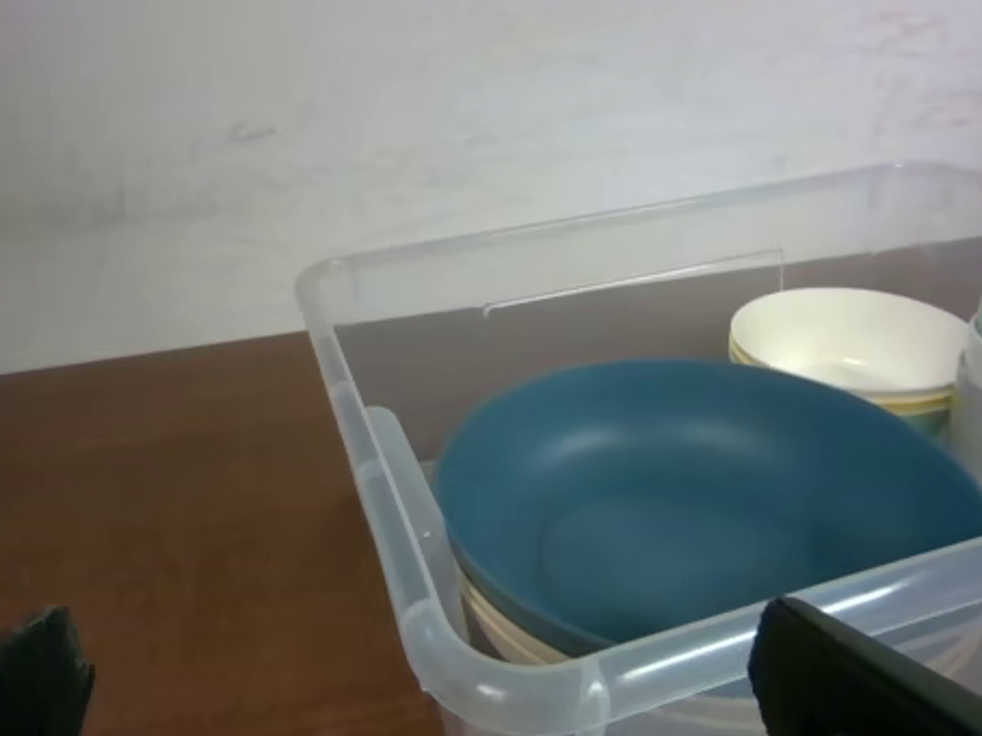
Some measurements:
the white bowl at (868, 343) depth estimate ... 407 mm.
the blue plate at (671, 488) depth estimate ... 342 mm.
the blue plate at (671, 488) left-right offset ... Right: 119 mm.
